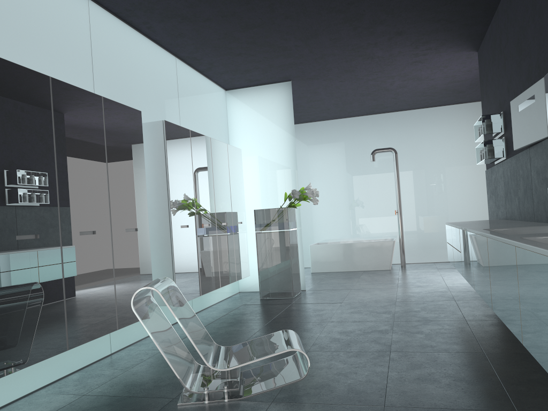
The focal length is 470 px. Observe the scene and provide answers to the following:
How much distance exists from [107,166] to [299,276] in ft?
14.8

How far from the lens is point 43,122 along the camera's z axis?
372 cm

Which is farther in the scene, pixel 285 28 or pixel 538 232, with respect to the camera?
pixel 285 28

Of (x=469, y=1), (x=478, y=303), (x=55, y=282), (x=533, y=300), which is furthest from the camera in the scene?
(x=478, y=303)

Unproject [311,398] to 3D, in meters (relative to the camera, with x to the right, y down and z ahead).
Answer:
(0.27, 1.30, 3.39)

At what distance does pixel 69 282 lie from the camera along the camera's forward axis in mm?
3883

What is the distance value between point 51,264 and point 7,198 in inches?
25.2

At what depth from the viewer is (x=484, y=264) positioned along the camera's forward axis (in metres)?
3.68

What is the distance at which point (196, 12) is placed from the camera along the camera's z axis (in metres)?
5.55

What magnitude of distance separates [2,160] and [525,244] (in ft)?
10.9

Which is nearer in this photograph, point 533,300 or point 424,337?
point 533,300

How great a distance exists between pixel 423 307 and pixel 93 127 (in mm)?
4581

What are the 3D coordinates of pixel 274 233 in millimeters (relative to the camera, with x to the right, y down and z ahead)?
(4, 284, 7819)

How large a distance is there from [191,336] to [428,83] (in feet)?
25.5

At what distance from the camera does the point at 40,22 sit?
4322 millimetres

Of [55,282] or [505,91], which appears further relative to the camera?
[505,91]

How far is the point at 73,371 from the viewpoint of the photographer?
4419 mm

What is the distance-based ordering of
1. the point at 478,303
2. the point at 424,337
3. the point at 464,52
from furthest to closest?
the point at 464,52, the point at 478,303, the point at 424,337

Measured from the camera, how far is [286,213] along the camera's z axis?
7.76 m

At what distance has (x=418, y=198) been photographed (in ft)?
38.1

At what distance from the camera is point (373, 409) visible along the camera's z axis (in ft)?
10.2

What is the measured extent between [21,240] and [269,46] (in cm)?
462

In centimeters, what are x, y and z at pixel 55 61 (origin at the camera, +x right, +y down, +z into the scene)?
(-206, -146, 449)
